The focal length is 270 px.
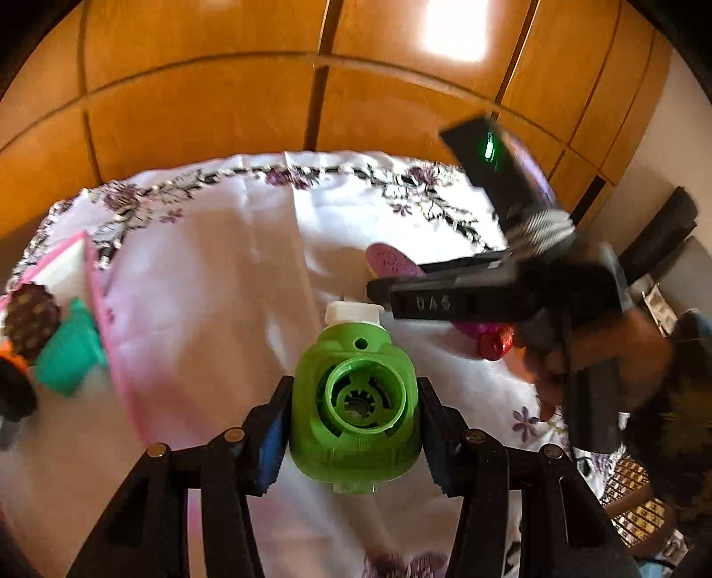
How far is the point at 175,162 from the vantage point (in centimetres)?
32.0

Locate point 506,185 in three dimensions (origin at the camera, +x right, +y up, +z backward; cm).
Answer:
(6.5, 5.4, -9.5)

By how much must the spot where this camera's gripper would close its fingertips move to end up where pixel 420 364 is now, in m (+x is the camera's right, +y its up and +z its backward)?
(0.048, -0.004, -0.060)

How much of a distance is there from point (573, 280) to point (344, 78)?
0.432m

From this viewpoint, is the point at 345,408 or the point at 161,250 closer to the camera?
the point at 345,408

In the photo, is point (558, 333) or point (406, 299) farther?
point (406, 299)

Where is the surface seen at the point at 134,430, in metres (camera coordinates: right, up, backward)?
(-0.130, -0.071, -0.111)

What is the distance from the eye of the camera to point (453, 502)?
128 millimetres

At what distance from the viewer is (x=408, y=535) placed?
11.1cm

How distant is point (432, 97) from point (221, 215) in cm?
42.7

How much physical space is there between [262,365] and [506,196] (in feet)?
0.527

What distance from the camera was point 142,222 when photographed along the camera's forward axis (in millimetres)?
212

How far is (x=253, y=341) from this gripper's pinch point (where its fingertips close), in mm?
77

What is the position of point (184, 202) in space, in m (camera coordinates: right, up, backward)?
(-0.185, 0.119, -0.239)

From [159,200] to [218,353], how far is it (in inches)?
8.72

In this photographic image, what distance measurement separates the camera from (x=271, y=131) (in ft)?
1.160

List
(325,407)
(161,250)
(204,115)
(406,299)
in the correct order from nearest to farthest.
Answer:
(325,407)
(406,299)
(161,250)
(204,115)

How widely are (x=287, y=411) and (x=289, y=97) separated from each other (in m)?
0.430

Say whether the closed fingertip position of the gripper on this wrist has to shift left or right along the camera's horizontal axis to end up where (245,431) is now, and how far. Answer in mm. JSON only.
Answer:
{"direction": "left", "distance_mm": 34}

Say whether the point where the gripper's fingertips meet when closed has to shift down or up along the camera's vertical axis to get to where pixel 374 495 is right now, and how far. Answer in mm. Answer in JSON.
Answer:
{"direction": "down", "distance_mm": 68}

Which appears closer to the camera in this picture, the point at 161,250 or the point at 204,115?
the point at 161,250

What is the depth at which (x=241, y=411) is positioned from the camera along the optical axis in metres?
0.140

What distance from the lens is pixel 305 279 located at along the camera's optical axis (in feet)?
0.690

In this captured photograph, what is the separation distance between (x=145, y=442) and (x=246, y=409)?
7.0 centimetres

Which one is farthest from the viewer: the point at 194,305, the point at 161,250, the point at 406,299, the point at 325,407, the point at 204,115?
the point at 204,115

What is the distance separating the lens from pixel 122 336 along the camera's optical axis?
0.142 metres

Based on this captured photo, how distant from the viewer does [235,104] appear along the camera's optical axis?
29.1 cm
